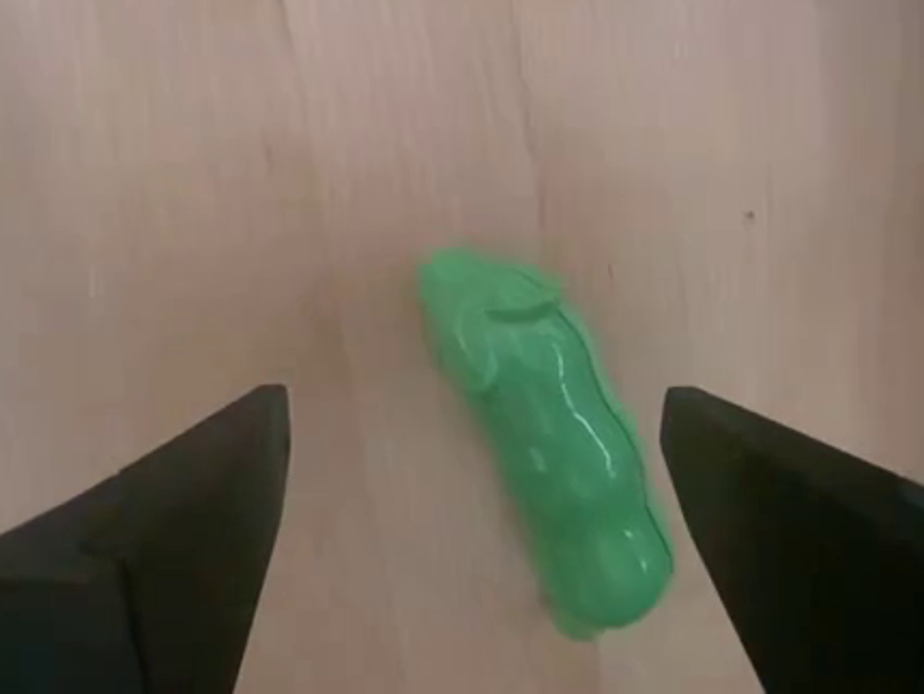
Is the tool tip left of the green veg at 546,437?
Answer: Yep
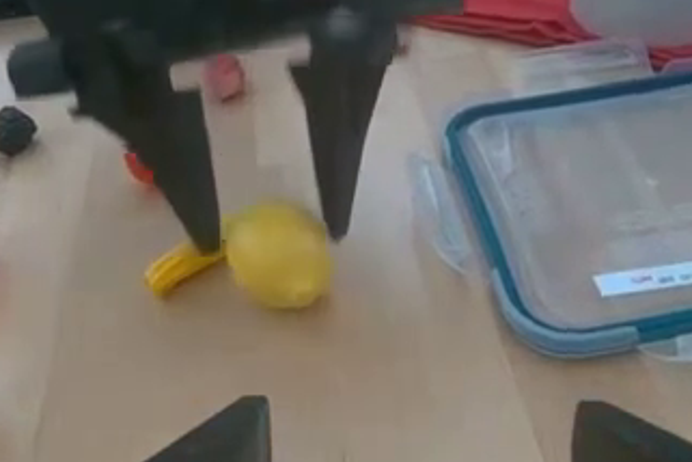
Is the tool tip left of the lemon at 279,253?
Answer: Nope
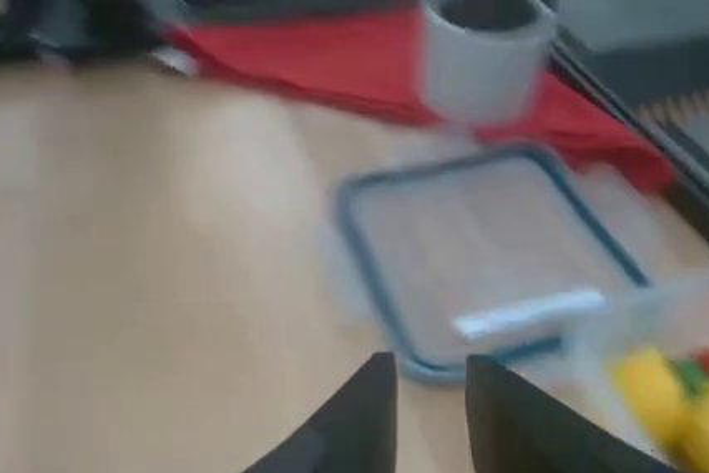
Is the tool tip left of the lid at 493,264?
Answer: Yep
